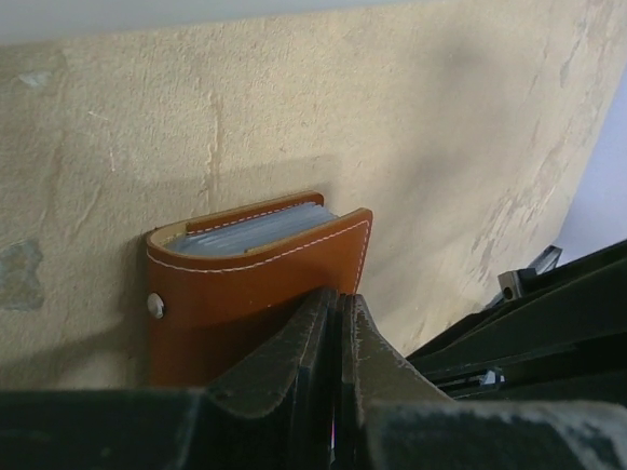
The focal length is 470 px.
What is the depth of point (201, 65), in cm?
11.3
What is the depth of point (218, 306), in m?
0.120
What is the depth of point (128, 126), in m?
0.104
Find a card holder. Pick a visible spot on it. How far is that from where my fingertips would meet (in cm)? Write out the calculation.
Where the fingertips would meet: pixel (336, 300), depth ~ 14.8 cm
Card holder: pixel (225, 298), depth ~ 11.9 cm
Ahead = object depth - fingertip depth = 11.9 - 14.8 = -2.9 cm
Right of the fingertips ~ -2.7 cm
Down from the fingertips ~ -0.5 cm
Straight-line distance = sqrt(ahead**2 + right**2 + down**2) = sqrt((-2.9)**2 + (-2.7)**2 + (-0.5)**2) = 4.0 cm
